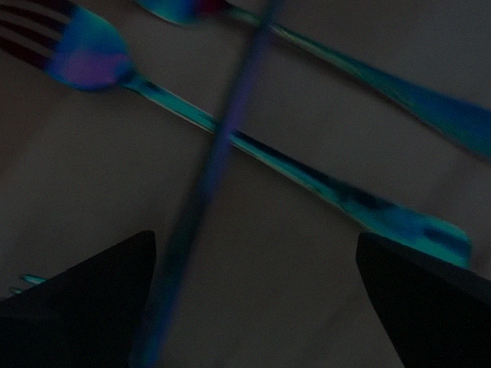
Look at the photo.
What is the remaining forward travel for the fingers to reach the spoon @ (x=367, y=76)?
0.034 m.
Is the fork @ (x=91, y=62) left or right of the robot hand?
Easy: left.
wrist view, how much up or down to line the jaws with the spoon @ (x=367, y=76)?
0.052 m up relative to the gripper axis.
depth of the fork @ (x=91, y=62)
The depth is 0.118 m.
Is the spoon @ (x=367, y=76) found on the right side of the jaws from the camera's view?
Yep
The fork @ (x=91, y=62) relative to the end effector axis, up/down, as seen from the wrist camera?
That's 0.057 m up, gripper frame.
